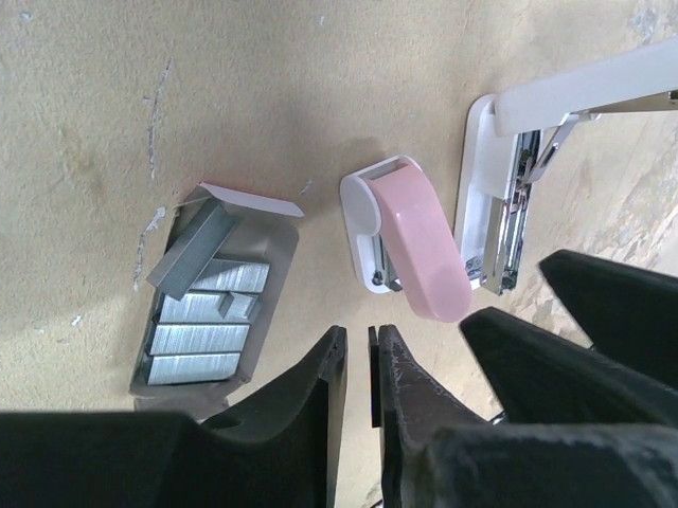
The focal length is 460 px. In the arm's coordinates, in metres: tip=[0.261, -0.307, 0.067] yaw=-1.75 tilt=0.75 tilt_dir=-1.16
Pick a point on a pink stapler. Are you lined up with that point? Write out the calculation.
Pink stapler: at (406, 254)
Going straight down, the gripper lands at: (291, 275)
Gap right in the image ≈ 0.031 m
Gap up in the image ≈ 0.014 m
Image right, in the arm's axes = (cos(yaw), sin(yaw)) = (cos(-1.75), sin(-1.75)) = (-0.178, -0.984)
Image up, in the arm's axes = (-sin(yaw), cos(yaw)) = (0.984, -0.178)
Move = gap right × image right + gap up × image up = 0.031 × (-0.178, -0.984) + 0.014 × (0.984, -0.178) = (0.008, -0.033) m
Target = tip + move = (0.261, -0.307) + (0.008, -0.033) = (0.269, -0.340) m
Distance to move = √(0.008² + (-0.033)²) = 0.034 m
Lined up (within 0.02 m)? 0.034 ≥ 0.02, so no
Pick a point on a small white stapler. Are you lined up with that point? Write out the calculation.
Small white stapler: at (658, 78)
Going straight down, the gripper lands at: (291, 275)
Gap right in the image ≈ 0.094 m
Gap up in the image ≈ 0.077 m
Image right, in the arm's axes = (cos(yaw), sin(yaw)) = (cos(-1.75), sin(-1.75)) = (-0.178, -0.984)
Image up, in the arm's axes = (-sin(yaw), cos(yaw)) = (0.984, -0.178)
Move = gap right × image right + gap up × image up = 0.094 × (-0.178, -0.984) + 0.077 × (0.984, -0.178) = (0.059, -0.106) m
Target = tip + move = (0.261, -0.307) + (0.059, -0.106) = (0.320, -0.413) m
Distance to move = √(0.059² + (-0.106)²) = 0.121 m
Lined up (within 0.02 m)? 0.121 ≥ 0.02, so no
